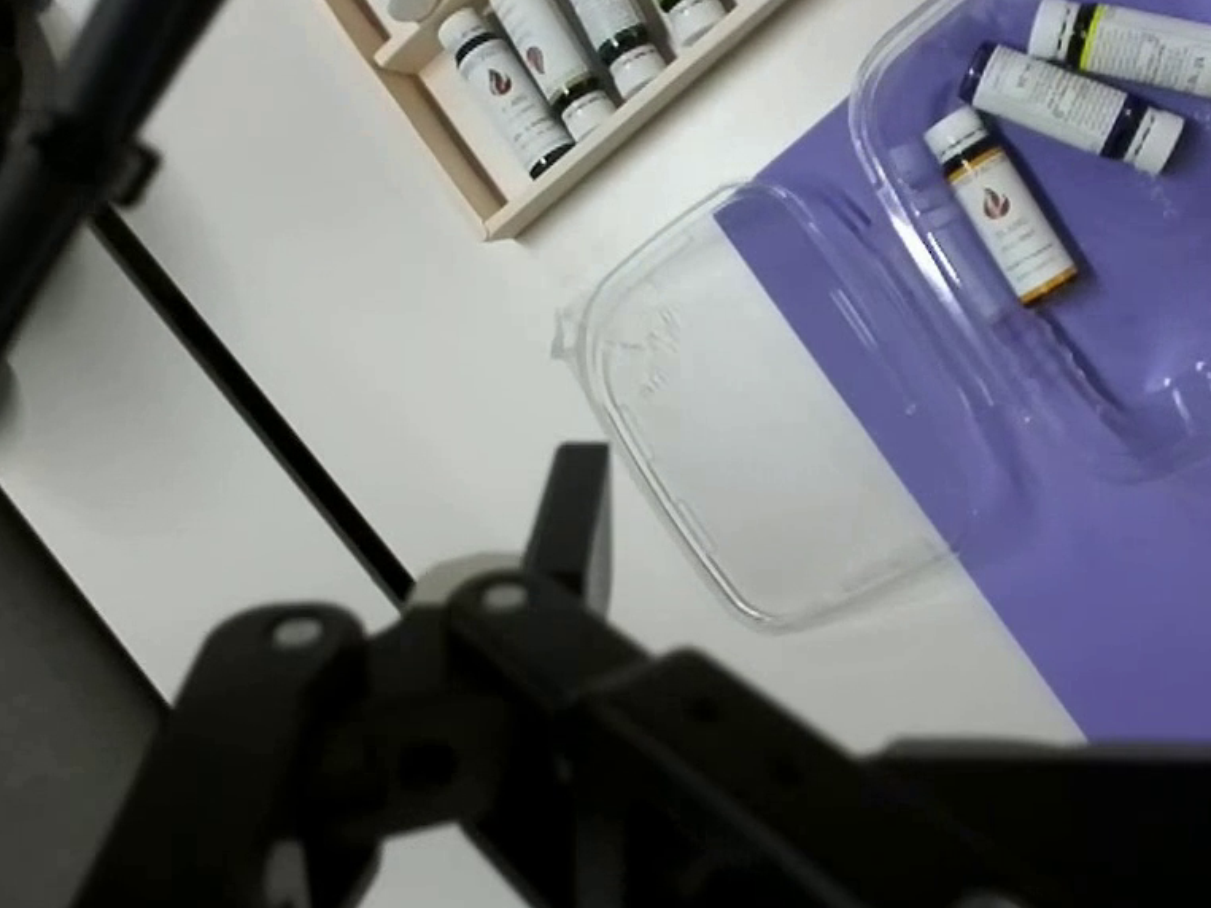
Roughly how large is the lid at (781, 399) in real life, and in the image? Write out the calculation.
Physical size: about 17.9 cm
Endpoints: (662, 229), (903, 574)
Apparent size = sqrt((903 - 662)^2 + (574 - 229)^2) = 421 px
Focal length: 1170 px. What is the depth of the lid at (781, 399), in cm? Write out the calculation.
Depth = focal length * physical size / apparent size = 1170 * 17.9 / 421 = 49.7 cm
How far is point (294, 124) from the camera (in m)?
0.545
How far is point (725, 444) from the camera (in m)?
0.507
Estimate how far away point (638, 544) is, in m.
0.528
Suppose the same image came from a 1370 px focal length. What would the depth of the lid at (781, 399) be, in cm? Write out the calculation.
Depth = focal length * physical size / apparent size = 1370 * 17.9 / 421 = 58.2 cm
